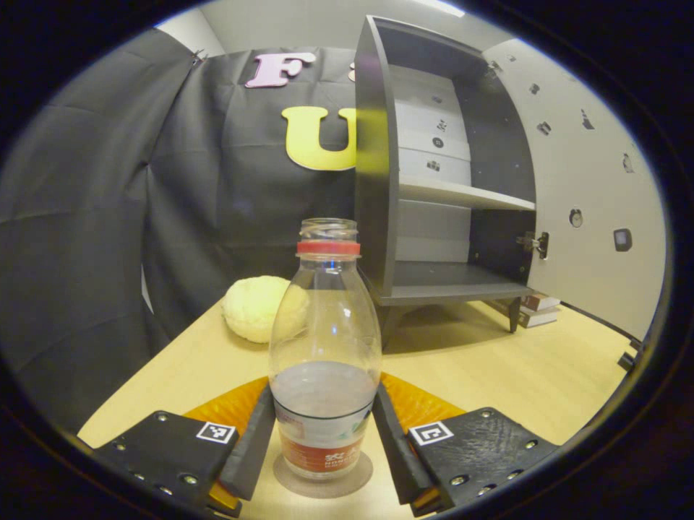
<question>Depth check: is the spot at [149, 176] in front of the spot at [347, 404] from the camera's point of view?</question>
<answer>no</answer>
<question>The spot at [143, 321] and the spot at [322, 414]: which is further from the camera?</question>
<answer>the spot at [143, 321]</answer>
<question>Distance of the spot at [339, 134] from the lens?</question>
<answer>roughly 72.7 centimetres</answer>
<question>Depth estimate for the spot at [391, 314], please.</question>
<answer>roughly 41.8 centimetres</answer>
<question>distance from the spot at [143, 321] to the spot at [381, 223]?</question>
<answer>roughly 84.6 centimetres</answer>
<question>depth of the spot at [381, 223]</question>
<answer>roughly 41.1 centimetres</answer>
